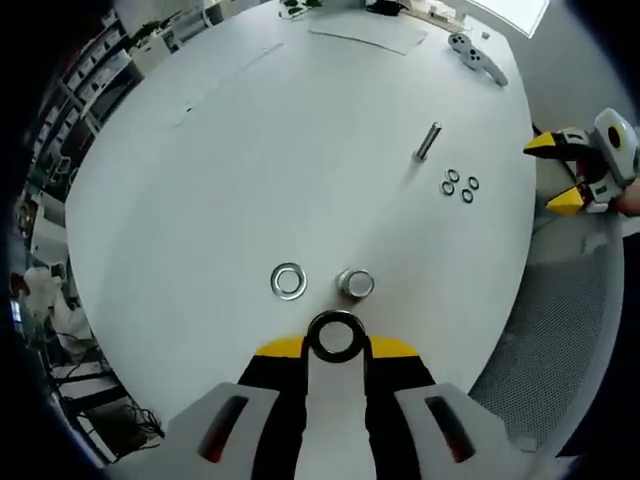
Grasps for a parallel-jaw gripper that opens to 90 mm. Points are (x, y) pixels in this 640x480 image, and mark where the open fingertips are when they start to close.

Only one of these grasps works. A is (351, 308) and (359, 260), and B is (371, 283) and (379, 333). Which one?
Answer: A

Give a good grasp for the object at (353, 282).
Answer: [[352, 258], [356, 309]]

